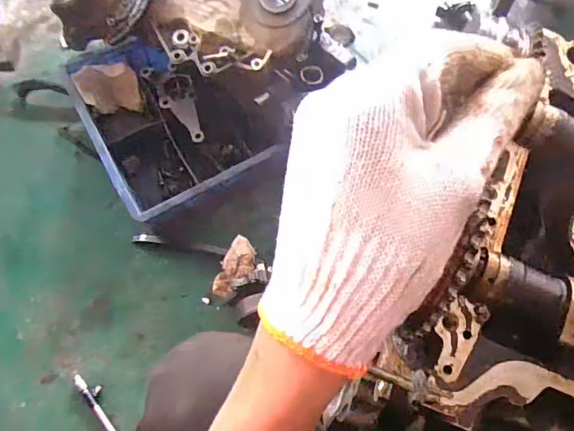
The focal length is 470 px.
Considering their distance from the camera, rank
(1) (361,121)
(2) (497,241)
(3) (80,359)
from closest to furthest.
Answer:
(1) (361,121) < (2) (497,241) < (3) (80,359)

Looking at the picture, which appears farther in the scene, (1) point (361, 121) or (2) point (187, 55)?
(2) point (187, 55)

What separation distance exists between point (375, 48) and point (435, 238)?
0.964 meters

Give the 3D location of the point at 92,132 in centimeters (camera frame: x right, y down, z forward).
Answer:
(-31.5, -13.3, 80.6)

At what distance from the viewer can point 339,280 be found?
6.23 inches

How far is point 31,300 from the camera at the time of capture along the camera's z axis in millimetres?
831

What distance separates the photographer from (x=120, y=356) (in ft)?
2.584

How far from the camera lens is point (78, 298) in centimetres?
82.5

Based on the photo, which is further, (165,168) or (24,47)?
(24,47)

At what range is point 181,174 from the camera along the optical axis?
0.891 meters

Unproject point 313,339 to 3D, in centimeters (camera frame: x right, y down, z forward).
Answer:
(1.0, 4.5, 16.5)

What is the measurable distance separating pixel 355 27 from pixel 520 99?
95.8cm

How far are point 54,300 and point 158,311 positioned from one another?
6.78 inches

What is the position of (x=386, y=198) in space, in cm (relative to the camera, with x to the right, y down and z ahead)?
(3.4, -0.5, 15.4)

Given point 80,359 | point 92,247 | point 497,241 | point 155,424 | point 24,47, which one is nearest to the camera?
point 497,241

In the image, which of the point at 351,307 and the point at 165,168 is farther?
the point at 165,168

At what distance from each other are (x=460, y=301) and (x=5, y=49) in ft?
3.367

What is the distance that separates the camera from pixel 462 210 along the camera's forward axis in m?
0.160

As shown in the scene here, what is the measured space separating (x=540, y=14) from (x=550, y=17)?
0.081 feet

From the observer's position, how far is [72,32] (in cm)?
82.9

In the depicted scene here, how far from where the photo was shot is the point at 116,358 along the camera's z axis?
0.785 m

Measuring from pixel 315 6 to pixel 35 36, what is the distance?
0.598 m

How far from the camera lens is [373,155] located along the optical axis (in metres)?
0.153
